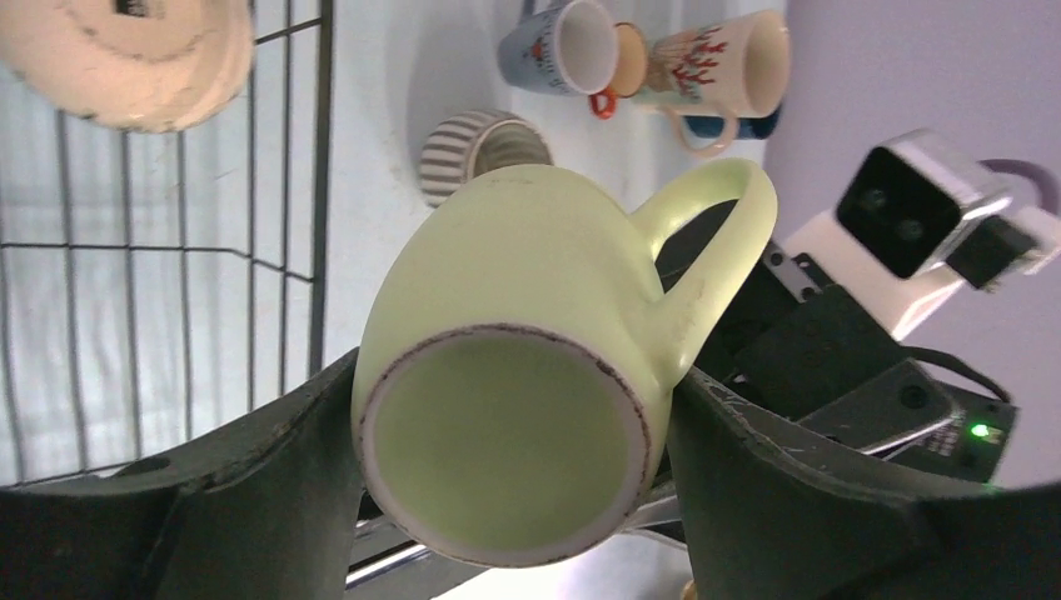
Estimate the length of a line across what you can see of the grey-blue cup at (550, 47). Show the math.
Real size ≈ 9.8 cm
Edges: (499, 47), (617, 47)
Apparent size = 617 - 499 = 118 px
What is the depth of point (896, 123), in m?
0.709
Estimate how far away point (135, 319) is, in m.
0.331
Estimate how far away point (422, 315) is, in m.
0.094
